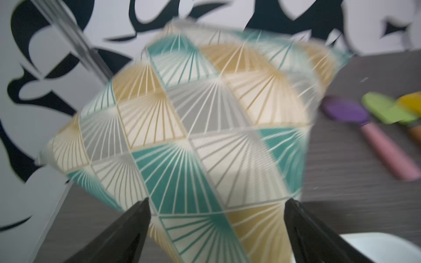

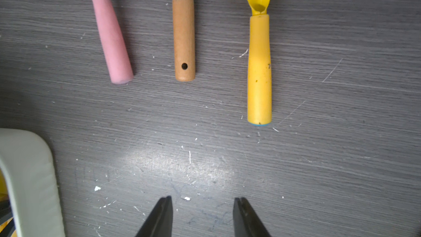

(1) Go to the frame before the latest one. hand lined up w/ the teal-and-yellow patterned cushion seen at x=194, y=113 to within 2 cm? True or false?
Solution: False.
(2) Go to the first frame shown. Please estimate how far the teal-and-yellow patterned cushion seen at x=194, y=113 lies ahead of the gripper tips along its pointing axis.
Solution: Approximately 7.7 cm.
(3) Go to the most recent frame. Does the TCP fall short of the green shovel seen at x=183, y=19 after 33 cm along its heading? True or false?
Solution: False.
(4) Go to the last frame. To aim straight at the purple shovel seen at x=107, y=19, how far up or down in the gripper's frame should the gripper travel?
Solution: Just 7.1 cm up.
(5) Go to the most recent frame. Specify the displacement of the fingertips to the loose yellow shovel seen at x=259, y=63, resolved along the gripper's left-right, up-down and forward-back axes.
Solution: The fingertips need to go 4.7 cm to the right, 3.8 cm up and 11.3 cm forward.
